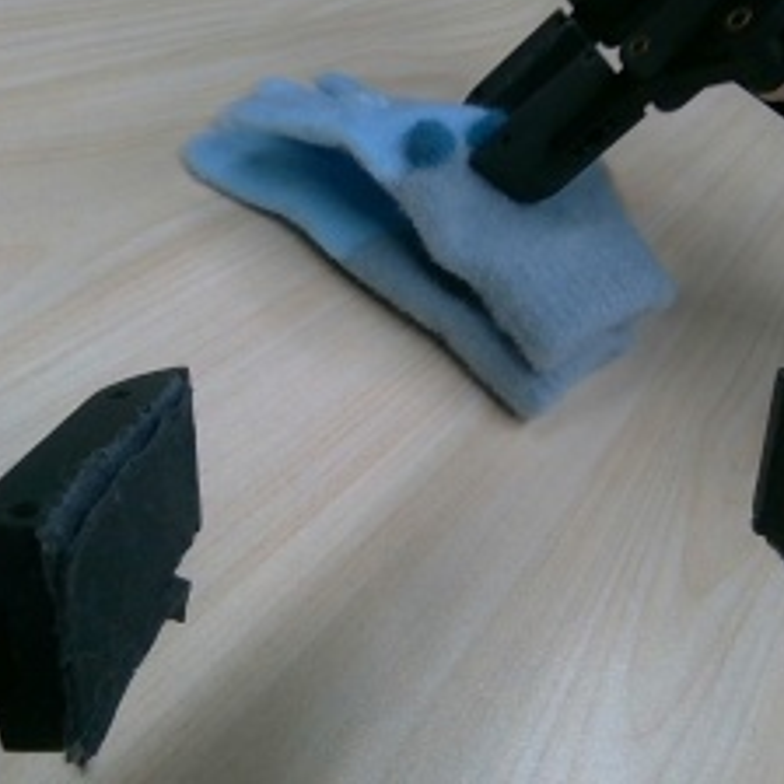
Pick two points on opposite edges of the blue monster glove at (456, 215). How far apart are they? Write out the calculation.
Physical size ≈ 12.8 cm
Endpoints: (276, 81), (627, 342)
Size in pixels = sqrt((627 - 276)^2 + (342 - 81)^2) = 437 px
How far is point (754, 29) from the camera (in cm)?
14.8
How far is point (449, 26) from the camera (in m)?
0.339
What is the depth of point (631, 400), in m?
0.223
